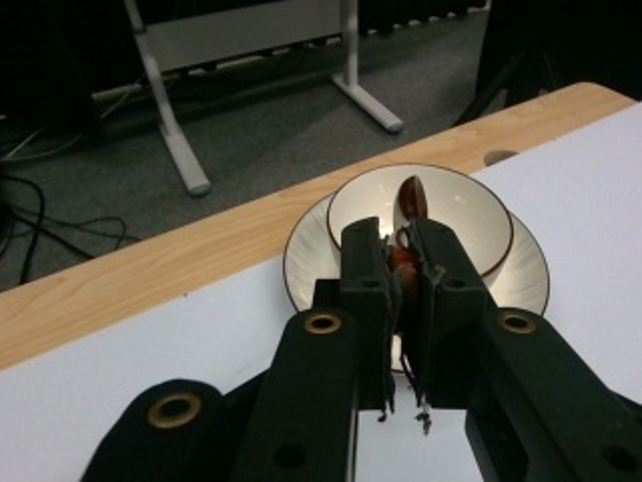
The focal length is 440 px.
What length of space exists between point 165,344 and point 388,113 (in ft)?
4.88

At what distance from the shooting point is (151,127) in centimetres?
173.1

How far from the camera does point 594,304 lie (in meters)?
0.30

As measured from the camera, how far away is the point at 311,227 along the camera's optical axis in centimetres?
33.3

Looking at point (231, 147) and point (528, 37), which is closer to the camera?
point (528, 37)

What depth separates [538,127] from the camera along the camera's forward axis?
0.50 metres

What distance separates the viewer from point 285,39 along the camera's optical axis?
1.67 m

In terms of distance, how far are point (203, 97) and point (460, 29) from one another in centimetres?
141.5

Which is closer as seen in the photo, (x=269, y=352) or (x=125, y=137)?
(x=269, y=352)

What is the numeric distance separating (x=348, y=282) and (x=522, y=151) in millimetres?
460

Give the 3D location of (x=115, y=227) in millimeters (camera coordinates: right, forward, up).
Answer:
(-610, 1342, 39)

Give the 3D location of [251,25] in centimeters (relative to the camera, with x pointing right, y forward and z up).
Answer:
(-24.6, 157.9, 77.4)

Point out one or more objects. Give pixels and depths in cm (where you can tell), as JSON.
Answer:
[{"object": "spoon", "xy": [414, 201]}, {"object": "bowl", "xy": [460, 205], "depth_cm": 29.3}]

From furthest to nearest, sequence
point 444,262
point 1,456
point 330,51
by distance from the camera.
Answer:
point 330,51, point 1,456, point 444,262

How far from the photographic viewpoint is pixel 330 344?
0.07 m

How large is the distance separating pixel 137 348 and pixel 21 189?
4.936ft

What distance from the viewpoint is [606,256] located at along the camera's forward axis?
330 millimetres

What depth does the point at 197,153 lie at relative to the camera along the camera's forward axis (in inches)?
62.66
